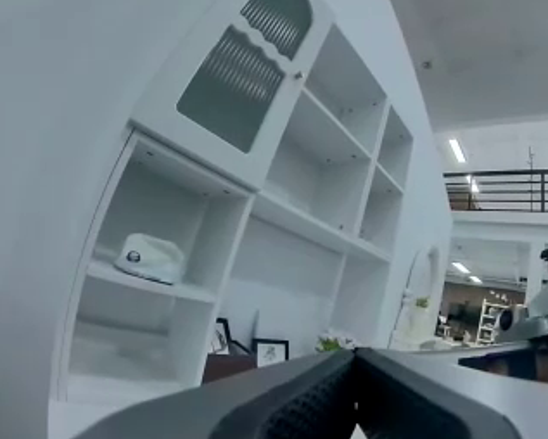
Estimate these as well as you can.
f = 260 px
How far does the camera sit from the tissues at pixel 151,258? No need to be exact. Answer: Roughly 0.51 metres.
So how far is the point at 120,73 from the point at 446,111? No need to be exact. Answer: Straight line: 6.16 metres.
how far is the tissues at pixel 151,258 from the point at 310,256 in real life
No need to be exact. Answer: About 0.68 metres, straight-line.
How far from the camera would you say the point at 265,35 is? No need to be exact. Answer: 0.58 metres.
